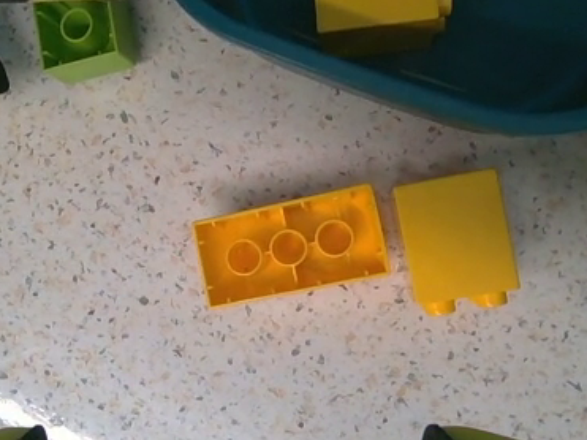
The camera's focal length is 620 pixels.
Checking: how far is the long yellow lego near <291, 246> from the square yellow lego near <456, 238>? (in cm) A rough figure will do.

The estimated distance from the square yellow lego near <456, 238> to the long yellow lego near <291, 246> is 5 cm.

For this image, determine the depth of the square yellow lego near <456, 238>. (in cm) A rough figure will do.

The depth at the square yellow lego near <456, 238> is 20 cm.

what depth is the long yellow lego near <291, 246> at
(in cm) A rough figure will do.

The distance from the camera to the long yellow lego near <291, 246> is 22 cm.

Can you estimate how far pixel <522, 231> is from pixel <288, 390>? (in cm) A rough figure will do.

Pixel <288, 390> and pixel <522, 231> are 10 cm apart.

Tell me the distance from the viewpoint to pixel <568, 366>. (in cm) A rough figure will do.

In this image, the depth of pixel <568, 366> is roughly 22 cm.

